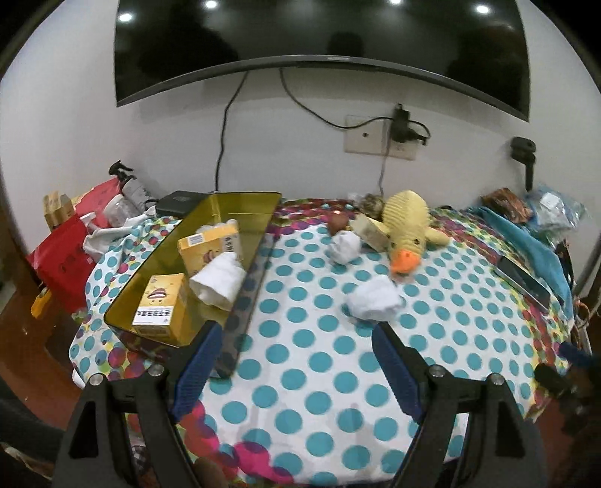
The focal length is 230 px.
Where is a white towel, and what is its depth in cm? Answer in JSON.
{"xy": [218, 283], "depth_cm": 24.4}
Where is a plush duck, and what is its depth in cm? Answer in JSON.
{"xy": [405, 216], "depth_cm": 35.0}
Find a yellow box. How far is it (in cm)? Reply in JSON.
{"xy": [199, 249], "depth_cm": 29.5}
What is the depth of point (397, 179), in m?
0.488
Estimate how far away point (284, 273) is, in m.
0.328
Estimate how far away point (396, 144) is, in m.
0.434
